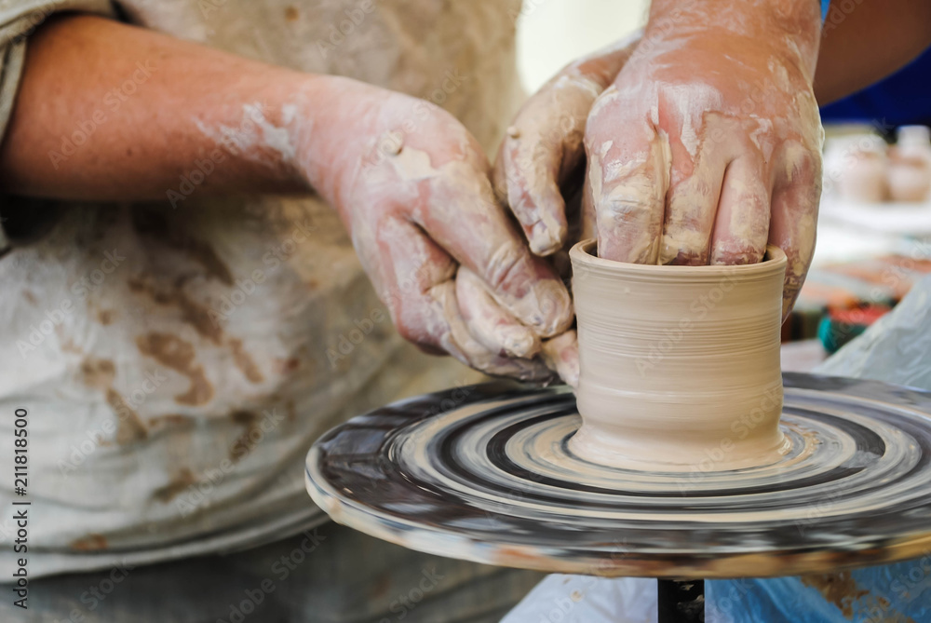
[request] Depth estimate for the unfinished ceramic vessel, please.
[reply] It's roughly 57.0 centimetres from the lens.
[request] How far is the rim of clay pot near (669, 270) located from the unfinished ceramic vessel near (679, 363)?
[reply] The distance is about 4.3 centimetres.
[request] How long is the rim of clay pot?
[reply] About 9.5 centimetres, I think.
